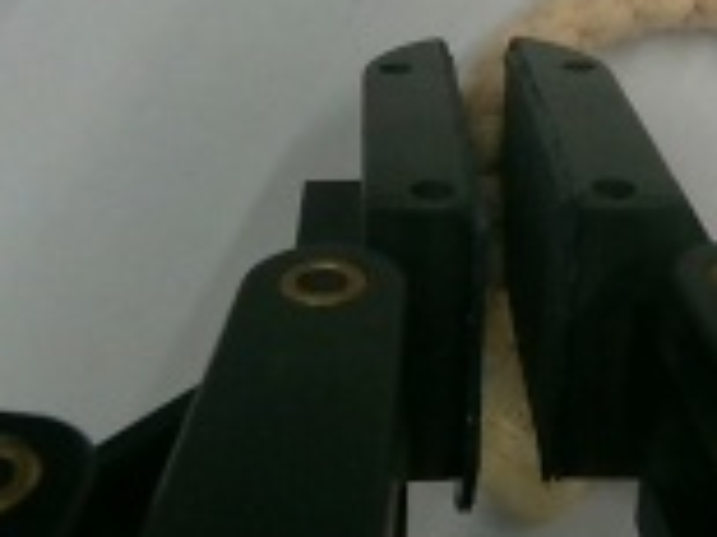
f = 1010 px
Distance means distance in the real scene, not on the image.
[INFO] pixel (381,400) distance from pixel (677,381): 2.3 cm.
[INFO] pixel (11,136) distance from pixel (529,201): 6.5 cm.
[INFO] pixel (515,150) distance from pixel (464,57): 2.4 cm.
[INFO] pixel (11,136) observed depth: 11.8 cm.
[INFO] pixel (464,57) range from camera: 11.3 cm.
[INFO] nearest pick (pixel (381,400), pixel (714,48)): Pixel (381,400).
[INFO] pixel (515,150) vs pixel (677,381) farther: Pixel (515,150).
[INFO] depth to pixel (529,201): 8.4 cm.
